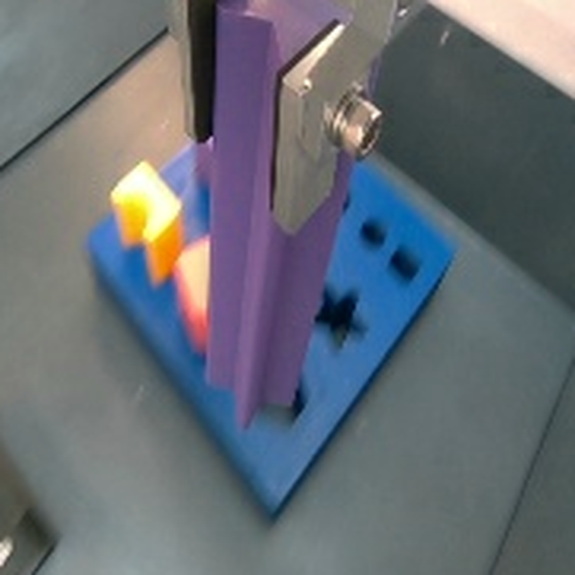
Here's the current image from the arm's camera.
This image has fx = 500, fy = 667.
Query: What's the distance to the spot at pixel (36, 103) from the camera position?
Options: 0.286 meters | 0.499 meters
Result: 0.499 meters
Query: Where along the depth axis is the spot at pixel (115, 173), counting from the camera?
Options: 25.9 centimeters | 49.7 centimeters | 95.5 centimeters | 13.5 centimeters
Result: 49.7 centimeters
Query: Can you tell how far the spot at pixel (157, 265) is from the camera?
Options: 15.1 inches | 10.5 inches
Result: 15.1 inches
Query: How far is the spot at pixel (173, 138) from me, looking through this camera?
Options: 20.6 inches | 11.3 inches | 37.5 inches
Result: 20.6 inches
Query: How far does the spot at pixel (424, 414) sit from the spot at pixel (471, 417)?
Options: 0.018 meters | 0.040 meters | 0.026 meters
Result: 0.040 meters
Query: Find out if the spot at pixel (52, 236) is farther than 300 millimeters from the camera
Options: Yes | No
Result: Yes
